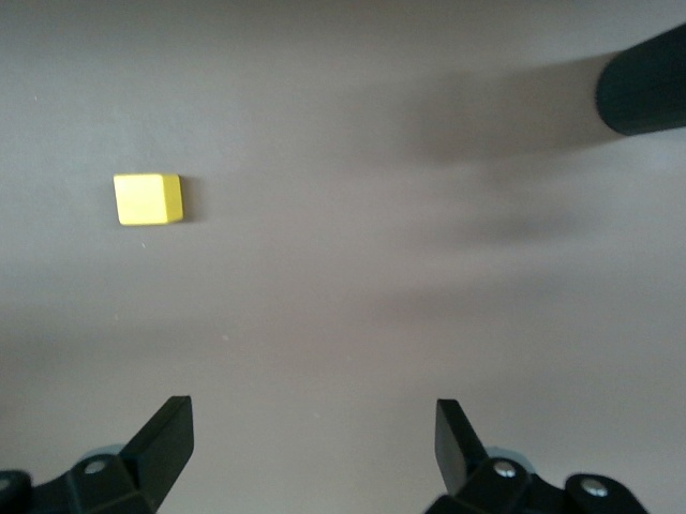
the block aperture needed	66 mm.
